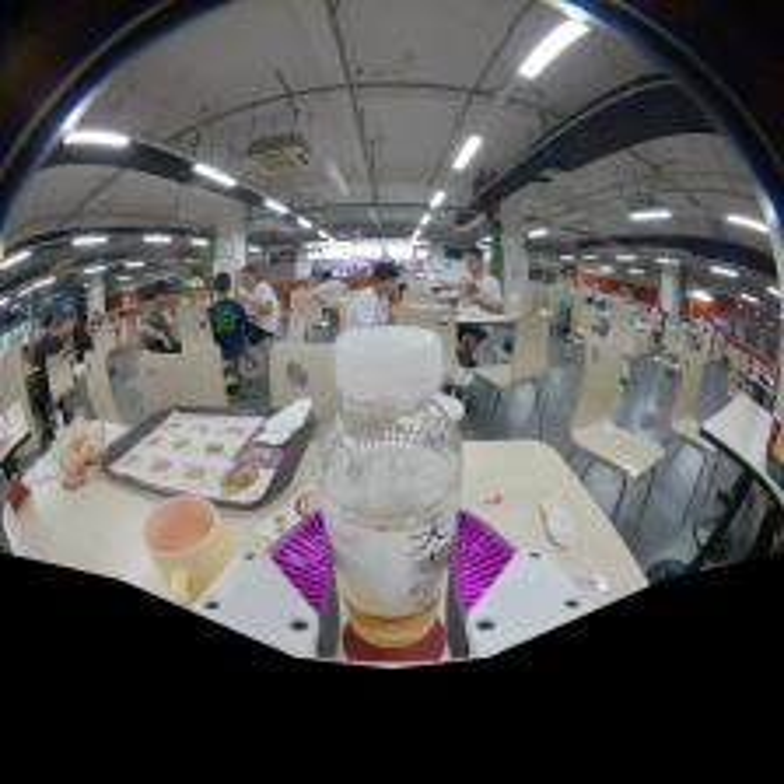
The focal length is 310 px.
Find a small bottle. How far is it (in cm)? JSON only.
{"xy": [390, 477], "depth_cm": 9.0}
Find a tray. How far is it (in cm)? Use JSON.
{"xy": [299, 439], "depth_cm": 47.5}
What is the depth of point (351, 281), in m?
6.555
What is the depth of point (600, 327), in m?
3.978
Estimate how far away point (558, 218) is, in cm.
584.1
